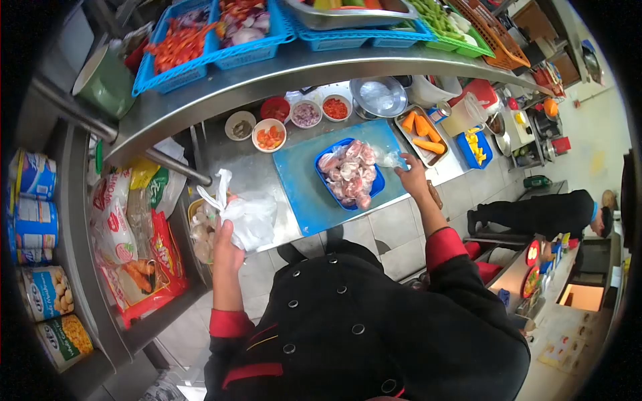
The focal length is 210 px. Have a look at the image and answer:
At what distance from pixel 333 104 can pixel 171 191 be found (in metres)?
0.60

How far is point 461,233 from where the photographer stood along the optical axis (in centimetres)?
176.0

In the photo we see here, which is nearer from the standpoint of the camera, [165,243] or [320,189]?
[165,243]

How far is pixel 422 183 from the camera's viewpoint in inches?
19.71

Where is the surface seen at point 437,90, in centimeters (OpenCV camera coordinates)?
(45.1, -43.6, 63.7)

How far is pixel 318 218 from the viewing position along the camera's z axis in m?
0.66

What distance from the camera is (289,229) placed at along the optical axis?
669mm

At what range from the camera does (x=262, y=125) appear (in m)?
0.64

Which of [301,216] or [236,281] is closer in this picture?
[236,281]

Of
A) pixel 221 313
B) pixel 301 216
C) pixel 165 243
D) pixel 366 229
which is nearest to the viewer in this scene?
pixel 221 313

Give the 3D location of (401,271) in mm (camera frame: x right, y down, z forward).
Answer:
(665, 604, 1604)

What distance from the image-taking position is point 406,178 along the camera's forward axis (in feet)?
1.73

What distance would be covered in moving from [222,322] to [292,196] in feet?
1.42

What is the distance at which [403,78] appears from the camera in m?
0.64

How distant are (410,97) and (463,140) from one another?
0.32 meters

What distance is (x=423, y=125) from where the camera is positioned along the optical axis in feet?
2.46

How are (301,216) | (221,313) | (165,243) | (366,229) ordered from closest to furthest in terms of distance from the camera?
(221,313) < (165,243) < (301,216) < (366,229)

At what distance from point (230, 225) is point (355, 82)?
570 millimetres

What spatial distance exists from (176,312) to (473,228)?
242.2cm

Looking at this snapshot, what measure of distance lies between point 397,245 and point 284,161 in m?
1.31

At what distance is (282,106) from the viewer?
65.9 centimetres

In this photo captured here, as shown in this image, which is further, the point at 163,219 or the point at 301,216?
the point at 301,216

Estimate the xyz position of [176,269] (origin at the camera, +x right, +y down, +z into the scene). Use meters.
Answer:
(-0.402, 0.186, 0.433)
